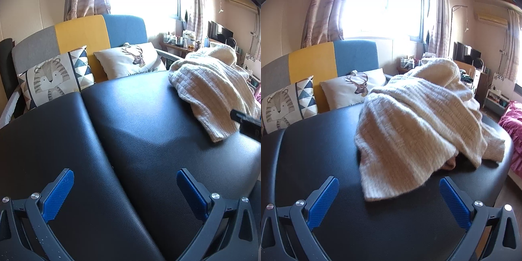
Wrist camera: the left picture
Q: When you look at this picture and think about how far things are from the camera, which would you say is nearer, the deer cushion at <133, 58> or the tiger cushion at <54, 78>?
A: the tiger cushion
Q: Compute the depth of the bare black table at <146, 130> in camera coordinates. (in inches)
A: roughly 10.7 inches
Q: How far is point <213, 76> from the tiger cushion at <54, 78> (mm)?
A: roughly 794 millimetres
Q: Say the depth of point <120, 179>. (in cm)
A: roughly 20.2 centimetres
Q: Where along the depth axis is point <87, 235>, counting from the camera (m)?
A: roughly 0.128 metres
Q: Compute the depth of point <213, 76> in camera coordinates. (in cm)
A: roughly 25.1 centimetres
